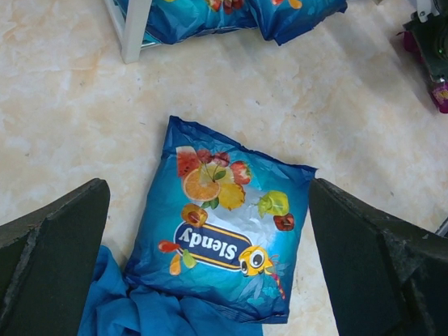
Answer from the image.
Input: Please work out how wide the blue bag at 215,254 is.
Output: 17.8 cm
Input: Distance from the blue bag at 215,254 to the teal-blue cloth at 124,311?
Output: 10.1 cm
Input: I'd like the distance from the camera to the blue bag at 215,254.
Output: 35.7 cm
